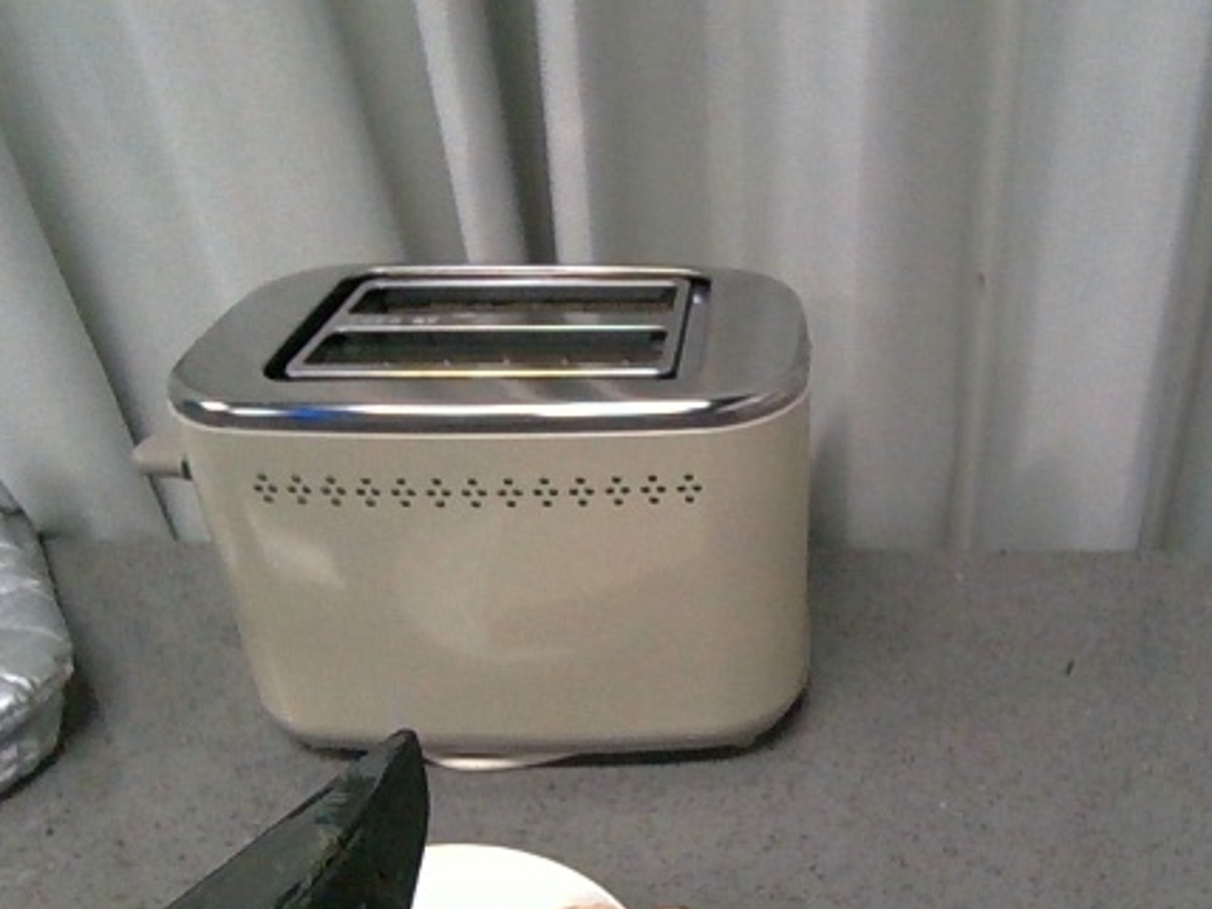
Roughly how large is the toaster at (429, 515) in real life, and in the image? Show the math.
True span ≈ 23.7 cm
Opposite edges: (205, 515), (805, 515)
Span in the image = 805 − 205 = 600 px
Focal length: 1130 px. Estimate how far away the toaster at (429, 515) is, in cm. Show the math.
Distance = focal length × true span ÷ span in the image = 1130 × 23.7 ÷ 600 = 44.6 cm
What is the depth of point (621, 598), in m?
0.451
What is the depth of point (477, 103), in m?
0.555
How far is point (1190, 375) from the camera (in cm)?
64.4
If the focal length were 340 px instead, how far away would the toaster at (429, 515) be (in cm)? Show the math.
Distance = focal length × true span ÷ span in the image = 340 × 23.7 ÷ 600 = 13.4 cm
